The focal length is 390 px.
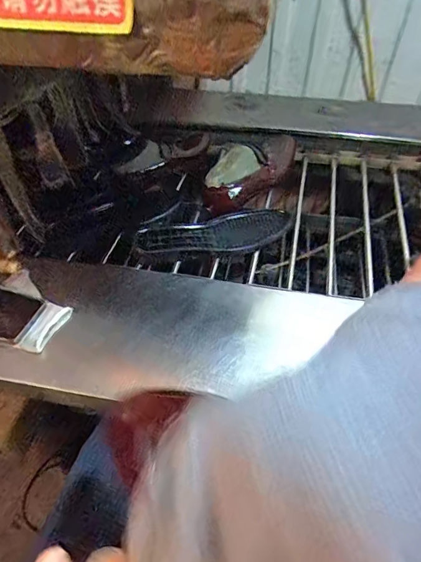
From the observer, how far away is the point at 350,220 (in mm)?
1049

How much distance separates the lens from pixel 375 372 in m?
0.157

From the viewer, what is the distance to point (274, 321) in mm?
553

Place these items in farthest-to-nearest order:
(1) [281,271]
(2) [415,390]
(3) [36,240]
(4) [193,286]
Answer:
(1) [281,271] > (3) [36,240] > (4) [193,286] > (2) [415,390]

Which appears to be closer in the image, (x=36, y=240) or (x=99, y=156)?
(x=36, y=240)

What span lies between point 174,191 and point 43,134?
278 mm

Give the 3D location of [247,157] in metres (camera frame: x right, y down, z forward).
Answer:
(0.072, -0.237, 0.761)

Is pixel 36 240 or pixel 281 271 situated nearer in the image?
pixel 36 240

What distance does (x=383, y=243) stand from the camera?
1042 millimetres

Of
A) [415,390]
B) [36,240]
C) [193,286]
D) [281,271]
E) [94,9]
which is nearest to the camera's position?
[415,390]

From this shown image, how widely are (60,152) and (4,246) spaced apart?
0.199m

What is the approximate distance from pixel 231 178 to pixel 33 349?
0.462 m

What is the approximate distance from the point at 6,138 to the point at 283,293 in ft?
1.545

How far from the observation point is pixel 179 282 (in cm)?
61.2

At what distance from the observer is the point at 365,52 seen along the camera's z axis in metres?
1.020

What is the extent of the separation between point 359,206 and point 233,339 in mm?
646

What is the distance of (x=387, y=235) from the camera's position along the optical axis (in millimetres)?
1027

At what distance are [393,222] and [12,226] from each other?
0.871 meters

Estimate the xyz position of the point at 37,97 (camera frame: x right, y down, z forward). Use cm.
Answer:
(-27.7, -29.3, 63.1)

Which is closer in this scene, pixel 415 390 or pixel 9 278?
pixel 415 390

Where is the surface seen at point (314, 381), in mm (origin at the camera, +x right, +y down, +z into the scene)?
(44, 43, 167)

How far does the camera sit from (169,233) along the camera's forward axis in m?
0.720

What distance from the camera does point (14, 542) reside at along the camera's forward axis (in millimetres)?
1040
